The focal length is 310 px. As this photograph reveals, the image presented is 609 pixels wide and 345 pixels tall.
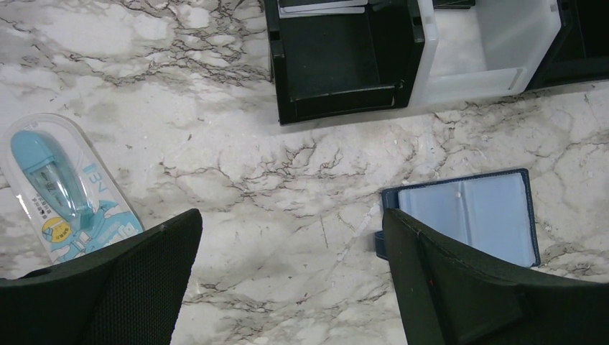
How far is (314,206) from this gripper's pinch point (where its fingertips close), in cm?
15.6

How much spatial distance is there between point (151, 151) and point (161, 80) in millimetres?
68

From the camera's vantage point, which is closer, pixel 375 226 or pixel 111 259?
pixel 111 259

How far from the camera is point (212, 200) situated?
29.3cm

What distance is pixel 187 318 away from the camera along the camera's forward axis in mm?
286

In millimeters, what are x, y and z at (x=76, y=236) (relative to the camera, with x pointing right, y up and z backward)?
(-207, -54, -276)

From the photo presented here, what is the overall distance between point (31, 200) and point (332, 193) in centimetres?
26.9

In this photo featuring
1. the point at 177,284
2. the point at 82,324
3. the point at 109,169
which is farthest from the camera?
the point at 109,169

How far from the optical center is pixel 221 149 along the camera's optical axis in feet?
0.972

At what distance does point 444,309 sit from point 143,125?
292 millimetres

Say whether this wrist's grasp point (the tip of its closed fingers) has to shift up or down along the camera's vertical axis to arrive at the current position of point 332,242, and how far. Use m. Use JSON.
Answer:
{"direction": "down", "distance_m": 0.046}

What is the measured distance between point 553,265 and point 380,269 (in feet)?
0.630

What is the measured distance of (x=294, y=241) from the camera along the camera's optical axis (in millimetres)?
300

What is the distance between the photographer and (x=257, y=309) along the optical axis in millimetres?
293

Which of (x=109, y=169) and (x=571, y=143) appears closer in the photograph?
(x=109, y=169)

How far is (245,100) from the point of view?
301 mm

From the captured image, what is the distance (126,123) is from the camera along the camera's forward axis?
0.943 ft

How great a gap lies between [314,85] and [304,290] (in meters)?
0.199

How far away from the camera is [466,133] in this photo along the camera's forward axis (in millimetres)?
326

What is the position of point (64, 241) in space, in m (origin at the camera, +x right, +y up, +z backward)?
(-0.217, -0.058, -0.274)

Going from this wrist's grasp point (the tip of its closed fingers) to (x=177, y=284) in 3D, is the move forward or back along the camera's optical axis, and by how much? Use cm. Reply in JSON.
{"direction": "back", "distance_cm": 2.9}

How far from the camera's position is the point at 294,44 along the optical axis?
1.004 ft

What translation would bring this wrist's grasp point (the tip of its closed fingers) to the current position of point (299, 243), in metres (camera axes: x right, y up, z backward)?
(0.000, -0.046, -0.151)

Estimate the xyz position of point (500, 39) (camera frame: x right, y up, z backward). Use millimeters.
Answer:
(191, 136, -305)

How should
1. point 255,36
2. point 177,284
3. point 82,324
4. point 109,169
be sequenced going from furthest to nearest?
point 255,36 → point 109,169 → point 177,284 → point 82,324

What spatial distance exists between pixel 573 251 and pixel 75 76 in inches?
20.97
